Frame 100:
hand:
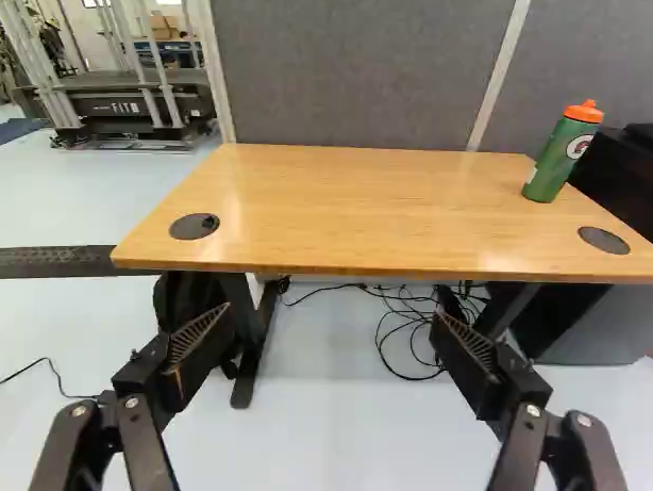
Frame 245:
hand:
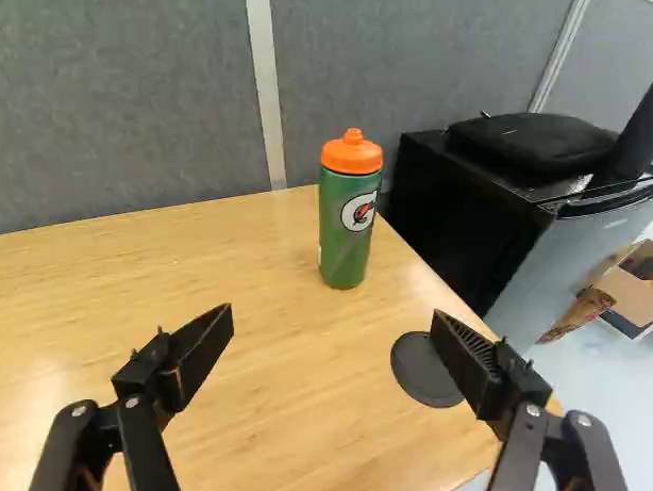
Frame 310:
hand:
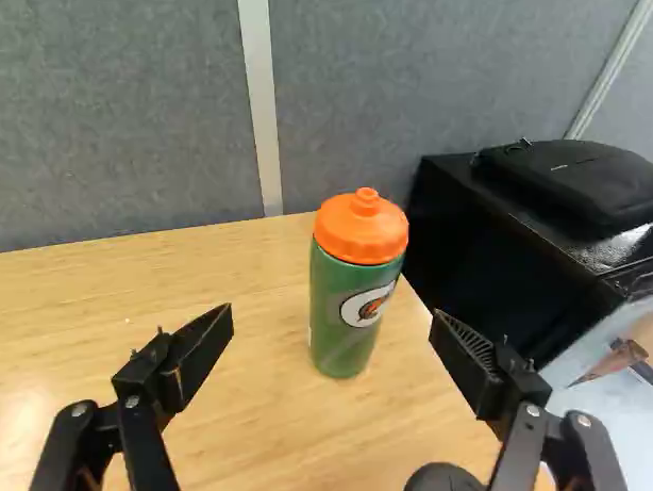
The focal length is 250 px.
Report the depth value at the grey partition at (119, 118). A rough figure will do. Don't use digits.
thirty-nine centimetres
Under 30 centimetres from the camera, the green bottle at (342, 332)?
yes
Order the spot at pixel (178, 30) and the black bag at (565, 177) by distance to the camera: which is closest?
the spot at pixel (178, 30)
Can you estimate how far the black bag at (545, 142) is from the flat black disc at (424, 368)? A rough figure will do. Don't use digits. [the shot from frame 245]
fifty-two centimetres
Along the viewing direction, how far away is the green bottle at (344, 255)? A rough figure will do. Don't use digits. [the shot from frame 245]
thirty-five centimetres
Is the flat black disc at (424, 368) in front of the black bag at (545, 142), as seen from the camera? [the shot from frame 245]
yes
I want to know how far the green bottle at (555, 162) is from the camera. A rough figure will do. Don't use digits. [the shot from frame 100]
fifty-five centimetres
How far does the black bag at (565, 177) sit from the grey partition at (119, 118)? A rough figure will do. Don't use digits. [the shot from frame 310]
seventy-two centimetres
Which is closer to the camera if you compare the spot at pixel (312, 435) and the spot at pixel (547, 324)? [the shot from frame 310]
the spot at pixel (312, 435)
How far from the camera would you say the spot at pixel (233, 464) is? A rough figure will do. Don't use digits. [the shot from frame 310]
twenty-three centimetres
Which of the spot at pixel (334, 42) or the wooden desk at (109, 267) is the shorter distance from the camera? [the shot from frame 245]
the wooden desk at (109, 267)
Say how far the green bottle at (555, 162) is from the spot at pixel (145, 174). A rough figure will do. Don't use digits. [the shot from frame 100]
two hundred seventy-five centimetres
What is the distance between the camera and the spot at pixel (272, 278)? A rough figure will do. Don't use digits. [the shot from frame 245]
forty-three centimetres
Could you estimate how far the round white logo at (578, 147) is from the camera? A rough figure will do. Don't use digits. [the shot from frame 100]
fifty-two centimetres
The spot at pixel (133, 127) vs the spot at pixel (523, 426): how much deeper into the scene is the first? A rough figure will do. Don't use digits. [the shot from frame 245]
forty centimetres
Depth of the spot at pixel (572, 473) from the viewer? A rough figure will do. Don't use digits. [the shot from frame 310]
nine centimetres
